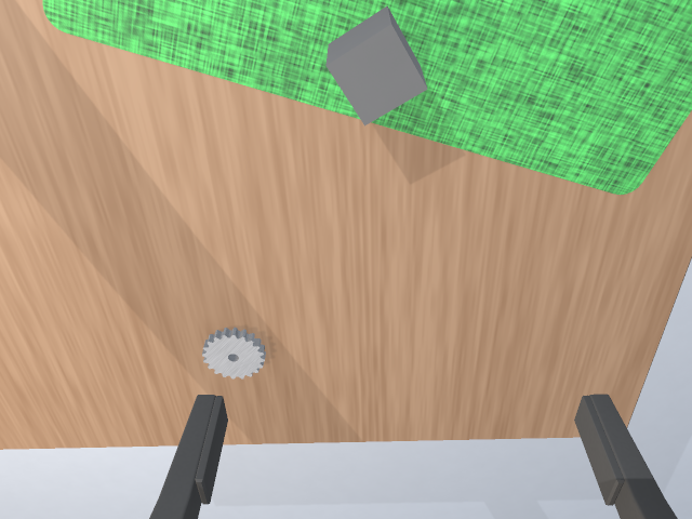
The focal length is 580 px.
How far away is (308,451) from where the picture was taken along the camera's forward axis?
2022mm

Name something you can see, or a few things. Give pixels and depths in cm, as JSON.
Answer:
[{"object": "gear", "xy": [234, 353], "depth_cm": 48.6}, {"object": "block", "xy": [375, 66], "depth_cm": 31.4}]

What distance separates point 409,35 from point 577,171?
15.0cm

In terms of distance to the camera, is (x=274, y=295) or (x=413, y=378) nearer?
(x=274, y=295)

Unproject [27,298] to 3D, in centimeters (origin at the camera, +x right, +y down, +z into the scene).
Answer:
(-25.5, 3.2, 46.5)

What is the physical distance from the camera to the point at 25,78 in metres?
0.360

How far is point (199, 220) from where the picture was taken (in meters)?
0.420

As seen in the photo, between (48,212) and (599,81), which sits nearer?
(599,81)

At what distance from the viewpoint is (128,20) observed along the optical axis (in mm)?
339

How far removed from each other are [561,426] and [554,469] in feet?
5.641

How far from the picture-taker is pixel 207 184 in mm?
403

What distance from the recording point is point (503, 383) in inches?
20.46

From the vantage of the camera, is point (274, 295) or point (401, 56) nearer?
point (401, 56)

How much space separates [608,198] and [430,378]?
0.703 feet

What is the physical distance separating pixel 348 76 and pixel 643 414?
6.401 ft

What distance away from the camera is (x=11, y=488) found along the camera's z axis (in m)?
2.164

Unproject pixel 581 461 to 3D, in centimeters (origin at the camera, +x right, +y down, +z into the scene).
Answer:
(82.8, 71.0, 204.5)

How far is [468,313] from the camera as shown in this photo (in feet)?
1.546
